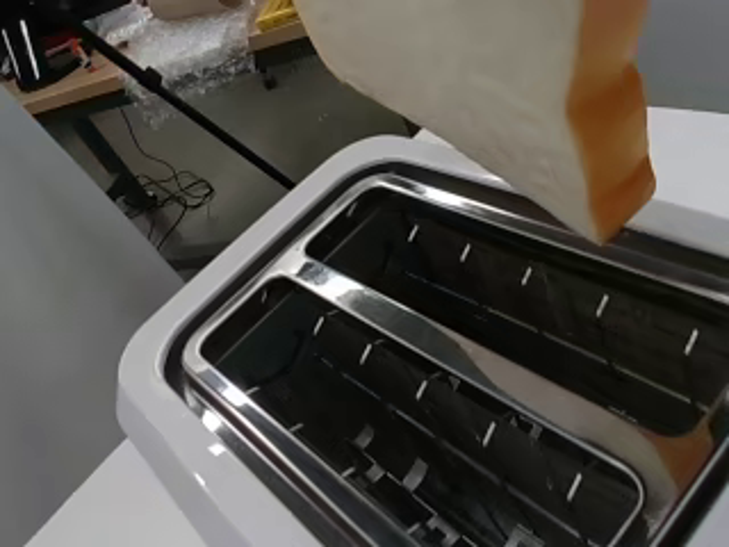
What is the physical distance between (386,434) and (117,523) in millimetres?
333

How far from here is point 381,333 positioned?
19.7cm

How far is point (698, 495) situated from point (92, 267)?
94.7cm

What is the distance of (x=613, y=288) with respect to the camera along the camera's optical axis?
187mm

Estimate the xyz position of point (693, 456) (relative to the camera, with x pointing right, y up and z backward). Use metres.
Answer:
(0.065, -0.036, -0.138)

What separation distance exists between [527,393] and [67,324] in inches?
34.32

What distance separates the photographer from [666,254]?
0.178 meters

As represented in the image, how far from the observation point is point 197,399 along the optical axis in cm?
20.4

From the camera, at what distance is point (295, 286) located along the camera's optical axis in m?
0.224

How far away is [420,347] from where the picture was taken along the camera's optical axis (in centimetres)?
18.7

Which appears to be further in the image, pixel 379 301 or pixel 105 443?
pixel 105 443

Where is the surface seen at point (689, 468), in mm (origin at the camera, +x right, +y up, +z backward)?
(63, -38, -137)

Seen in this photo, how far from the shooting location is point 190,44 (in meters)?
1.222

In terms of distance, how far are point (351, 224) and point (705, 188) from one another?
0.346 metres

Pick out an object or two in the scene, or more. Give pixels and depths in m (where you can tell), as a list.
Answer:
- toaster [194,386]: 0.205 m
- bread slice [513,103]

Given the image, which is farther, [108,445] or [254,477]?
[108,445]

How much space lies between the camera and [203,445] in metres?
0.187

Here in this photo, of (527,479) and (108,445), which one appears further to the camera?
(108,445)
